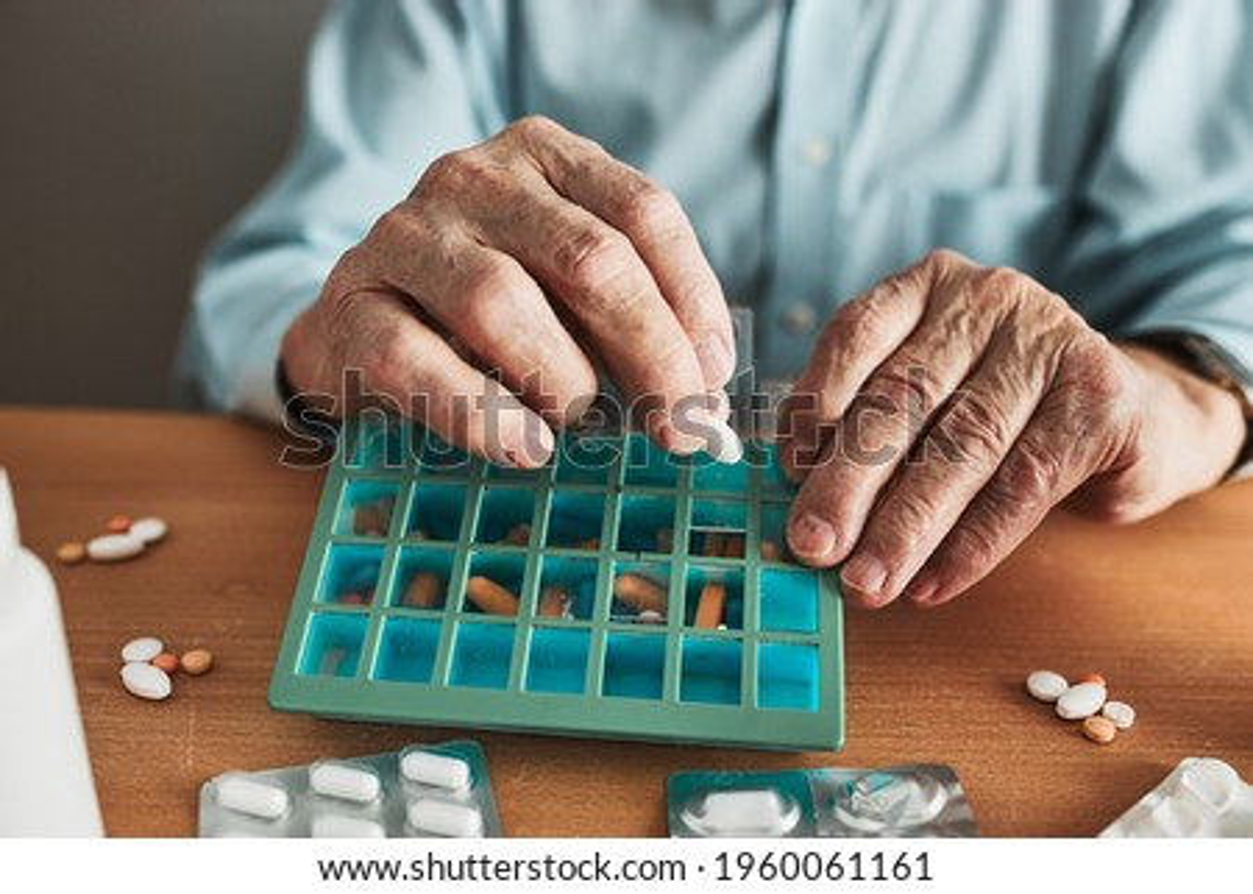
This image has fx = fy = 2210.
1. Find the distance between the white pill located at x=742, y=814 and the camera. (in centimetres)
It's about 57.1 centimetres away.
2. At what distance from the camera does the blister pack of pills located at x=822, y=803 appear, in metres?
The depth is 0.579 metres.
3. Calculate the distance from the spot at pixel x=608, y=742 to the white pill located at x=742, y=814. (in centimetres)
I'd say 4.6 centimetres.
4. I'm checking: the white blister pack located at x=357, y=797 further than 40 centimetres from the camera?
yes
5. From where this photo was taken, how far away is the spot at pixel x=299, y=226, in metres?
Roughly 0.814 metres from the viewpoint.
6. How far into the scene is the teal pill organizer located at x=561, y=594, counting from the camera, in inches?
It's about 24.3 inches away.
